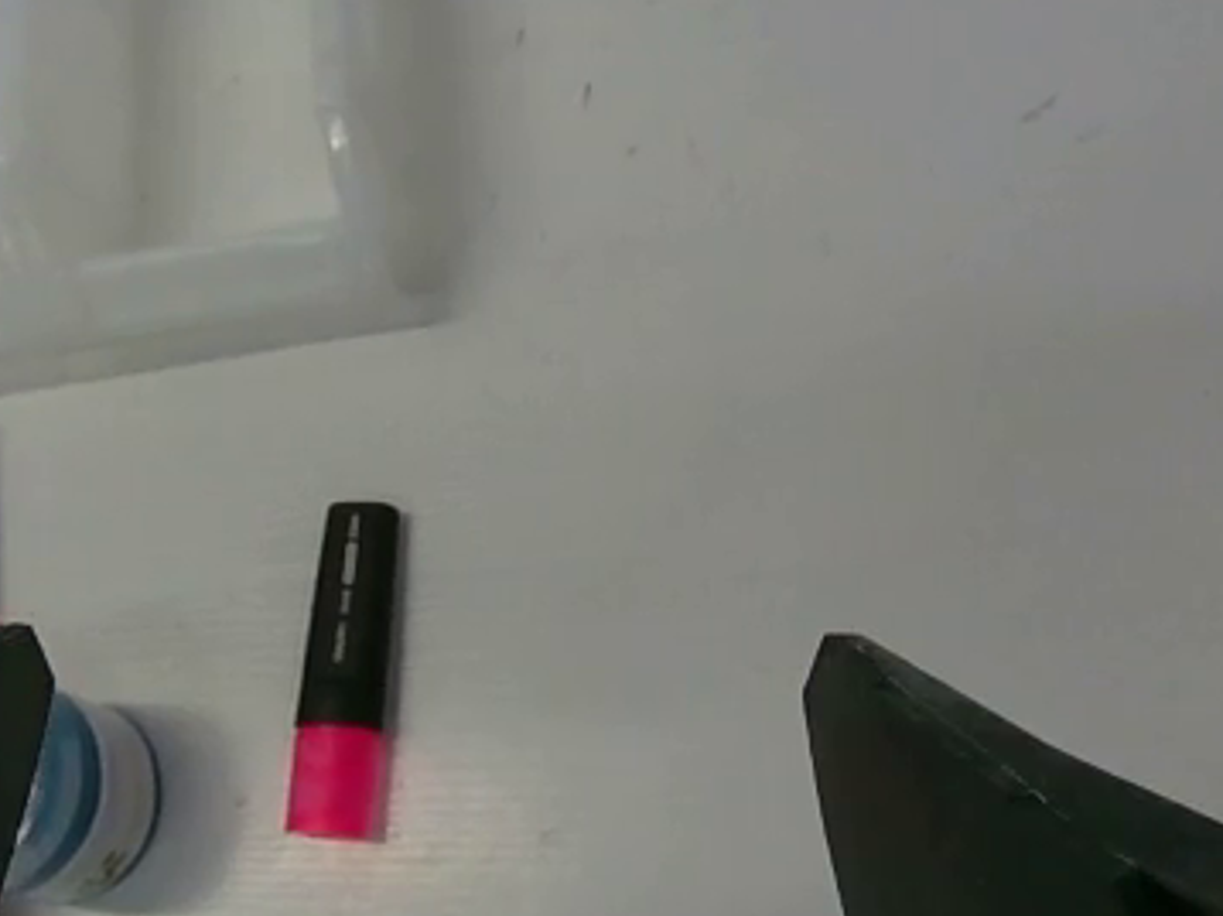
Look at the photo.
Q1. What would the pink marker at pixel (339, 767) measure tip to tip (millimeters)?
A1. 102mm

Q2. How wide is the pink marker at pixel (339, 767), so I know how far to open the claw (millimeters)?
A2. 26mm

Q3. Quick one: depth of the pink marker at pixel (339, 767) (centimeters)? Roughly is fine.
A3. 40cm

